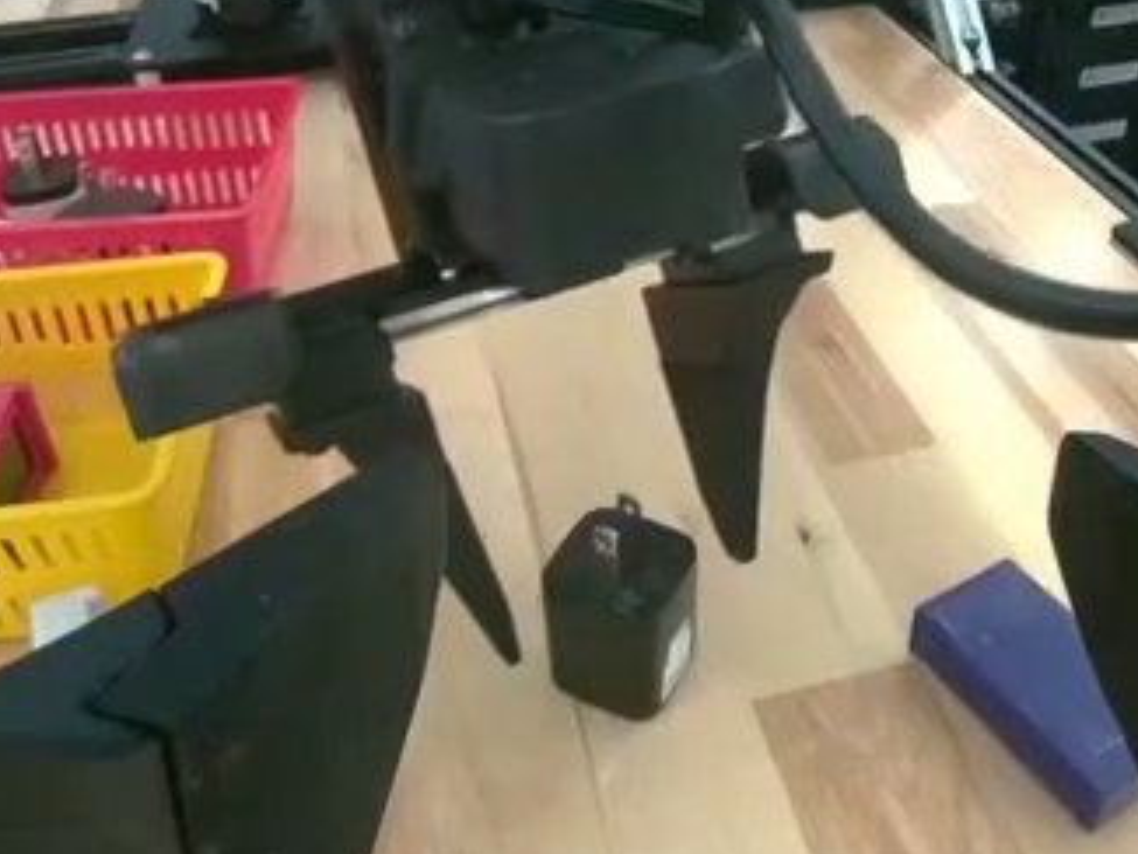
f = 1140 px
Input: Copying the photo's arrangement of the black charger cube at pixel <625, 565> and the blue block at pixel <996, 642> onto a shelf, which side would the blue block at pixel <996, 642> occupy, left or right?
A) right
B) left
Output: A) right
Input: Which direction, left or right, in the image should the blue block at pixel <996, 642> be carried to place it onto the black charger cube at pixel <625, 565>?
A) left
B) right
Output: A) left
